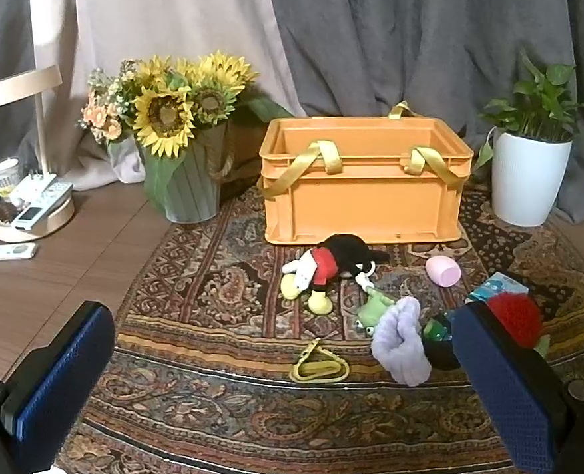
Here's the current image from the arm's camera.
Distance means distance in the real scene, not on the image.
The distance from point (401, 381) to point (479, 234) is thirty-three centimetres.
Along the camera's viewing axis, point (468, 401) is thirty-five centimetres out.
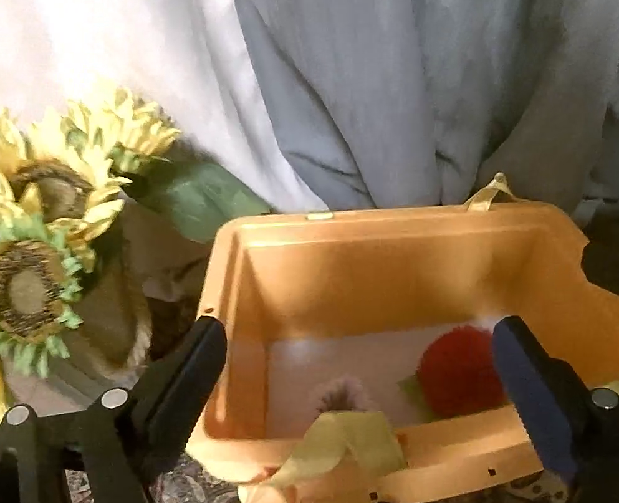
The distance from point (122, 317) to point (222, 295) is nine centimetres.
Along the camera's viewing axis, point (122, 317) is twenty-six centimetres out.
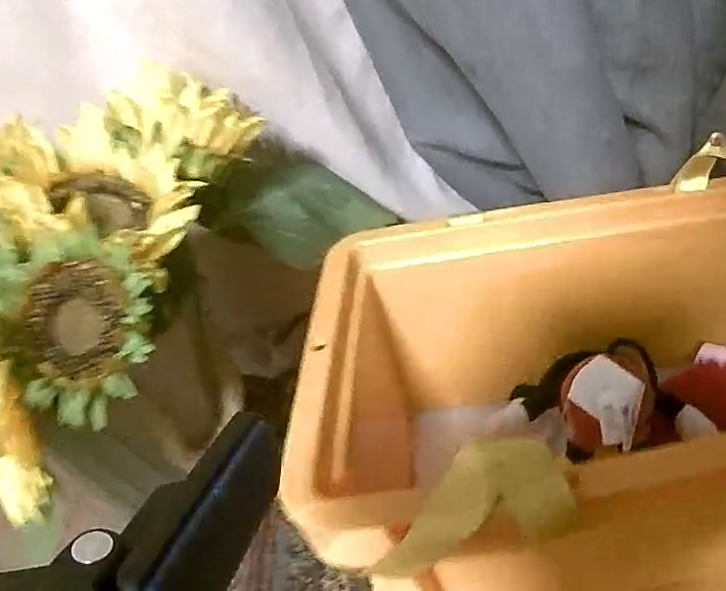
The distance from point (717, 525) to point (582, 229) is eighteen centimetres.
Along the camera's viewing axis, point (591, 192) is thirty-seven centimetres out.
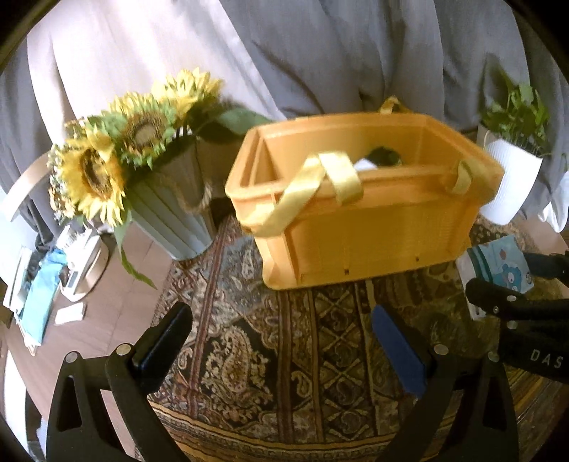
The distance from point (335, 409) to point (267, 191) is twenty-one centimetres.
Along the camera's viewing axis, point (140, 144) is fifteen centimetres out.
